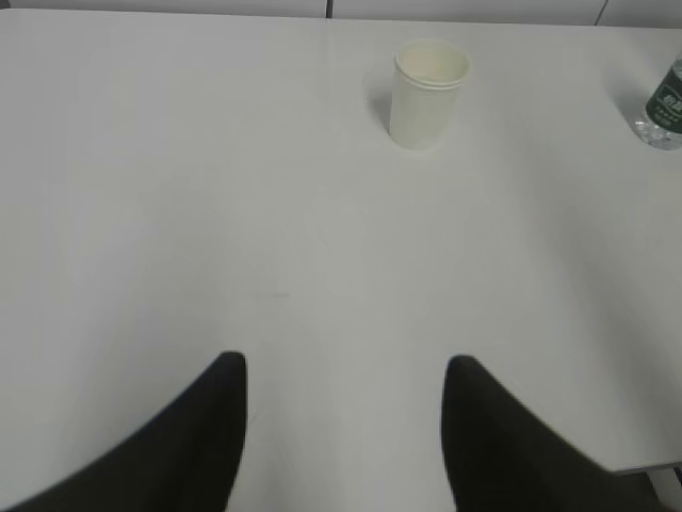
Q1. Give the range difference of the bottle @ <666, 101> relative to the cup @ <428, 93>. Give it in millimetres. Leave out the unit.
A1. 71

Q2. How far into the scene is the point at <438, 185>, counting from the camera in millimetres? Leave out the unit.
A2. 505

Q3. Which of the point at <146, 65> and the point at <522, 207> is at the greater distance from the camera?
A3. point at <146, 65>

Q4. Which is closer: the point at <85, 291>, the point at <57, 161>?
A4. point at <85, 291>

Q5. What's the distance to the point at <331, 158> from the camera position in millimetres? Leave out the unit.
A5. 514

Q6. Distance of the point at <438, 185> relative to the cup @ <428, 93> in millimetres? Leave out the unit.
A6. 88

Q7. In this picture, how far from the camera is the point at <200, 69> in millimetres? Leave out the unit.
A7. 585

